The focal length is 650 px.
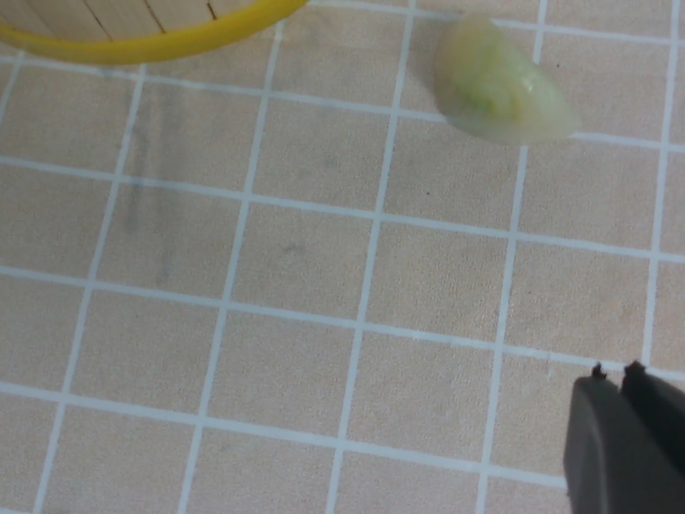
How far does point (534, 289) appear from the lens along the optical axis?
0.721 ft

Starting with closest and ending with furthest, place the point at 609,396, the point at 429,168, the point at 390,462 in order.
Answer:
the point at 609,396 < the point at 390,462 < the point at 429,168

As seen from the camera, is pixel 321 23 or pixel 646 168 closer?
pixel 646 168

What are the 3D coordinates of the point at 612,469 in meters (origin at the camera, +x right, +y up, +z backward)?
(0.033, -0.026, -0.078)

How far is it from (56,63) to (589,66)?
19.9 centimetres

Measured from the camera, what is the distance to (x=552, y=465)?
0.679ft

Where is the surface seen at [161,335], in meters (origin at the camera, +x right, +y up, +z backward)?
(-0.063, -0.027, -0.226)

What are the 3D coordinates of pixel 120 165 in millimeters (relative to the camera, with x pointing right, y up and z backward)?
(-81, 34, -241)

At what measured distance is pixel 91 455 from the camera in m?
0.219

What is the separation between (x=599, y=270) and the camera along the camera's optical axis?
0.219 metres

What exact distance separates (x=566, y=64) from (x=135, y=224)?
0.167 m

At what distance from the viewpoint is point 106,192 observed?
0.784ft

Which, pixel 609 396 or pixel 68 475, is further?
pixel 68 475

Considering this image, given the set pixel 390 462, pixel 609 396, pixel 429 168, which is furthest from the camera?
pixel 429 168

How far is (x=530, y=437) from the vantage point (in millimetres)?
209

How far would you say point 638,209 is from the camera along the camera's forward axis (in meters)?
0.223

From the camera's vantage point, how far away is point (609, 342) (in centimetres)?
21.4

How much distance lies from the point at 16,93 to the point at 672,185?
242mm

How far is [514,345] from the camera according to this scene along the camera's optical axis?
0.709 feet

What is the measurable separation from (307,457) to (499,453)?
0.206 feet

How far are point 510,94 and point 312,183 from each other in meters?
0.074

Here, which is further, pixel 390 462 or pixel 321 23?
pixel 321 23

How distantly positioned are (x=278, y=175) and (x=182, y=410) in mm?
89
